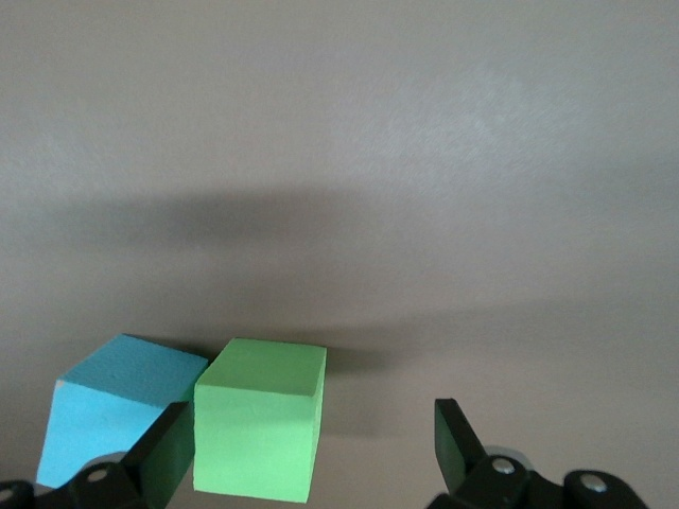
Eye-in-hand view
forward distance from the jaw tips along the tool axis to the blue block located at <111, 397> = 4 centimetres
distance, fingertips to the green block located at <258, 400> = 5 centimetres
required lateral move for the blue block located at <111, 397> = left
